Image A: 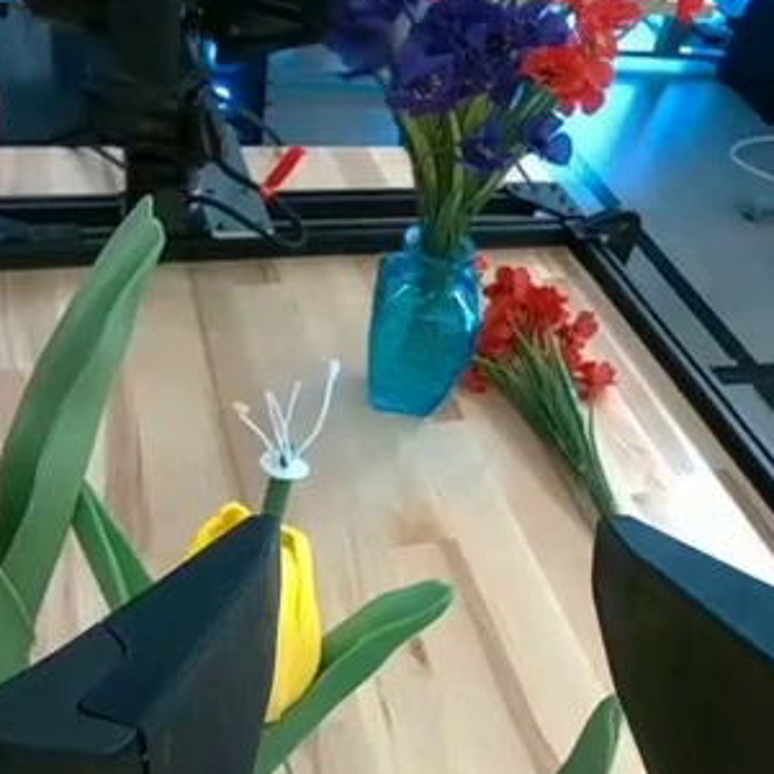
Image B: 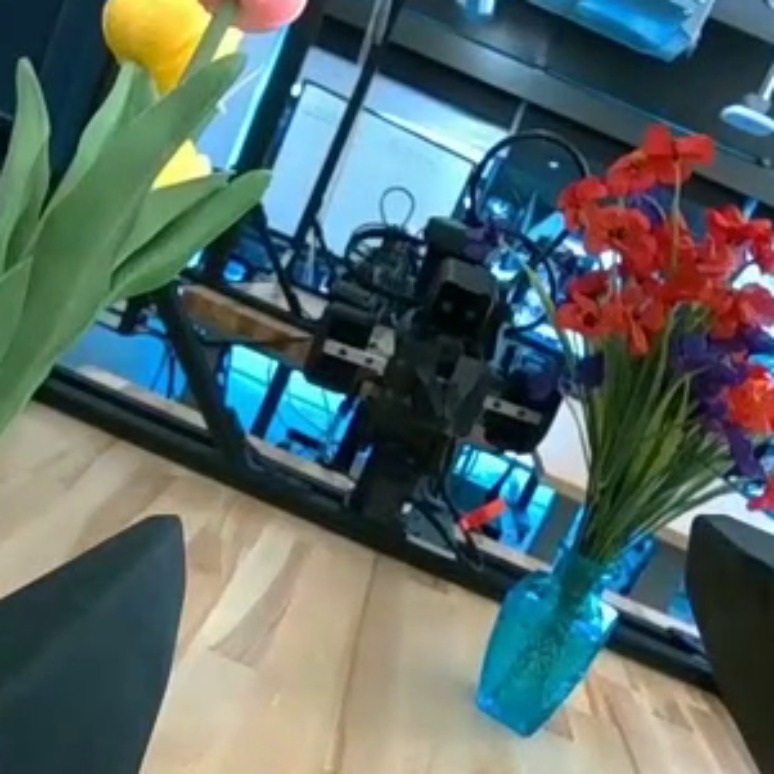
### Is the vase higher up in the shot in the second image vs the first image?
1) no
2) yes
1)

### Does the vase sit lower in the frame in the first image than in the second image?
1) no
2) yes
1)

